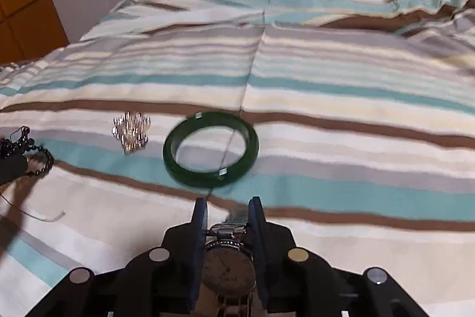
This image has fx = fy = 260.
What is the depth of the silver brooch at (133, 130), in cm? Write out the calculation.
True size ≈ 3.3 cm
Edges: (118, 139), (150, 121)
Apparent size = √((150 - 118)² + (139 - 121)²) = 37 px
Distance from the camera = focal length · true size / apparent size = 260 · 3.3 / 37 = 23.2 cm
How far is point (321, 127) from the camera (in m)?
0.20
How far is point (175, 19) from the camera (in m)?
0.46
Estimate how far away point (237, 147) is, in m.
0.20
